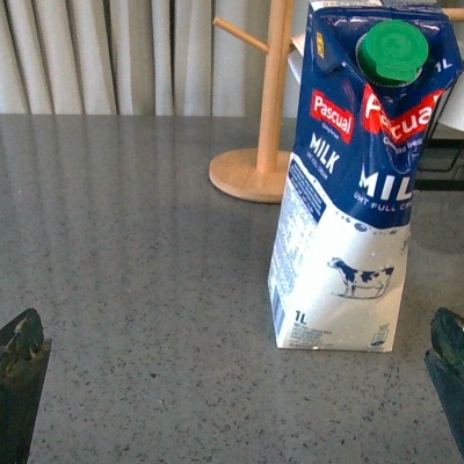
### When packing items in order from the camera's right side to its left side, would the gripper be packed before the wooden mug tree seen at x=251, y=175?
no

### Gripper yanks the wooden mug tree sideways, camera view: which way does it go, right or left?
left

